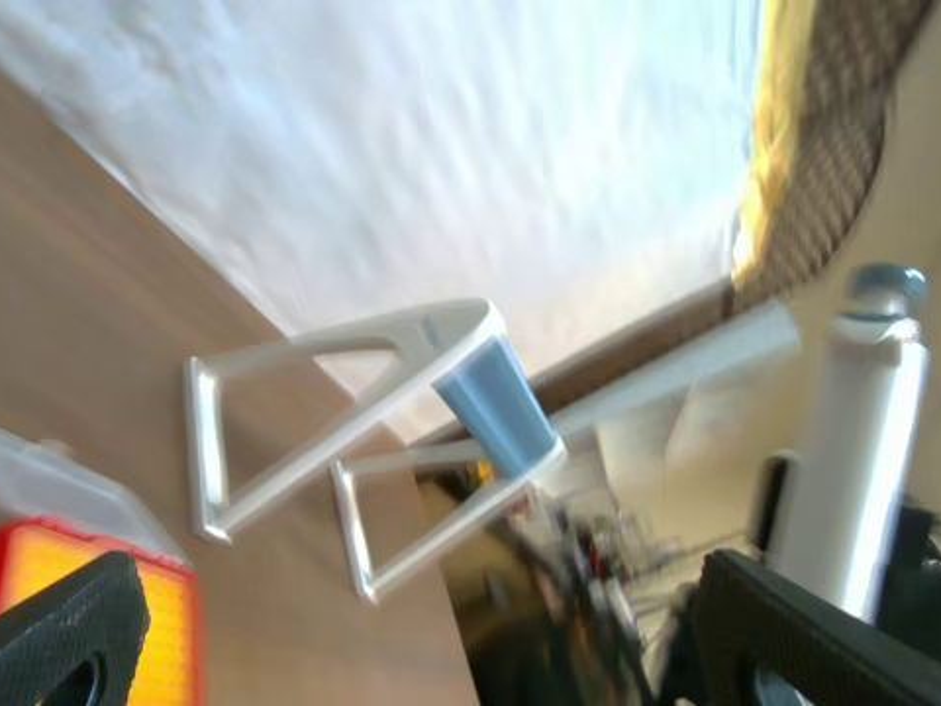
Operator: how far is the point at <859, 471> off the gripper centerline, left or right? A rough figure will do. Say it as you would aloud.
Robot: Seventeen centimetres right.
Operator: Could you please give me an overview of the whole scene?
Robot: A white frame-like object with a blue-grey section is in the middle of the view, above a brown surface, with dark gripper fingers at the lower edges. Around it are a large pale sheet-like area, a red and orange item at the lower left, and a white cylindrical object with a grey top at the right. The background has a beige wall and some blurred clutter.
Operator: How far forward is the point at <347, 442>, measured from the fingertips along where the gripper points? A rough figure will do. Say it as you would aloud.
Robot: Thirty-three centimetres.
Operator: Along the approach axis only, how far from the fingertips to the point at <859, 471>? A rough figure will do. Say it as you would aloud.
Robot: Fourteen centimetres.
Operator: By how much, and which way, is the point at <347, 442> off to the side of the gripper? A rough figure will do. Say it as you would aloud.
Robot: Six centimetres left.
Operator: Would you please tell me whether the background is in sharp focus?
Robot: No, the background is quite blurry.
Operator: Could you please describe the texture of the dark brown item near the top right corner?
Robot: It has a woven or mesh-like texture of small repeating shapes.
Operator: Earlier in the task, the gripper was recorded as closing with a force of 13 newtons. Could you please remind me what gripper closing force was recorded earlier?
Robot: 13 newtons
